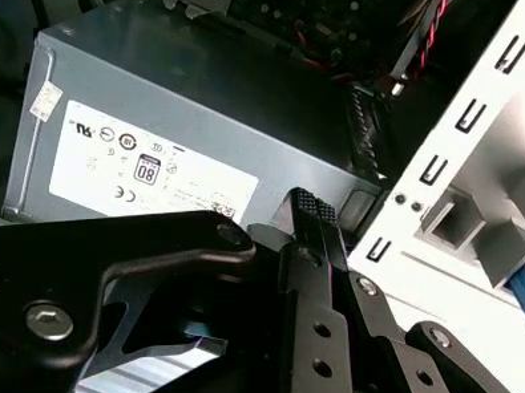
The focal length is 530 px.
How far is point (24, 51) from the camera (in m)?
0.333
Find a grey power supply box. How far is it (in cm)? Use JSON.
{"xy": [154, 114], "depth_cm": 19.8}
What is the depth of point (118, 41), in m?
0.211
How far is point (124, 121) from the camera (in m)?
0.200
